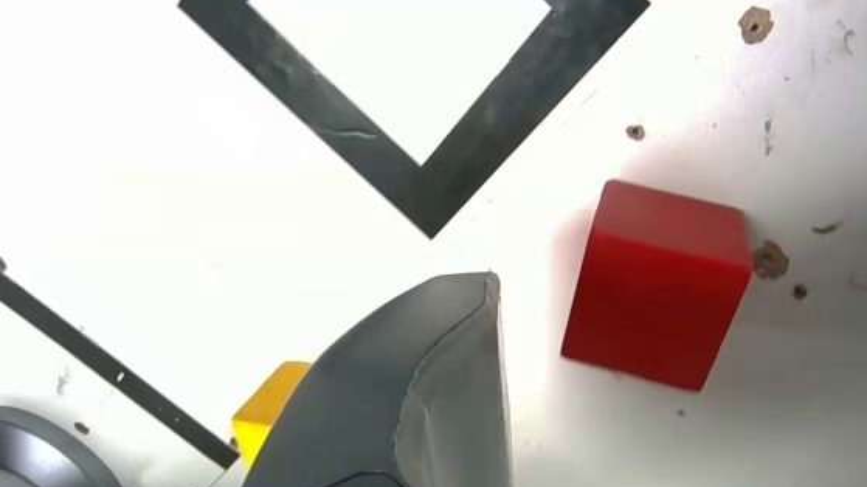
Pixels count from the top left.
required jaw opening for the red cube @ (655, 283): 3.9 centimetres
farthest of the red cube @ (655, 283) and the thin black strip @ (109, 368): the thin black strip
